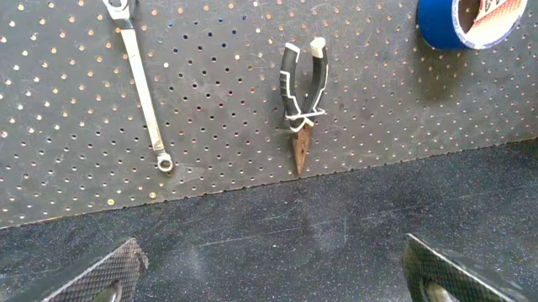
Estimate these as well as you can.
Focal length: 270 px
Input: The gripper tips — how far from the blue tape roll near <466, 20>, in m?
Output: 0.386
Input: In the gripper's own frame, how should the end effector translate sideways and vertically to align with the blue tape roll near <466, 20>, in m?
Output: 0.225 right and 0.070 up
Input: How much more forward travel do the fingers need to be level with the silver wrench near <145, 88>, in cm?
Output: 21.2
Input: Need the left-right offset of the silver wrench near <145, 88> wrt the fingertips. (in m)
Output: 0.141 left
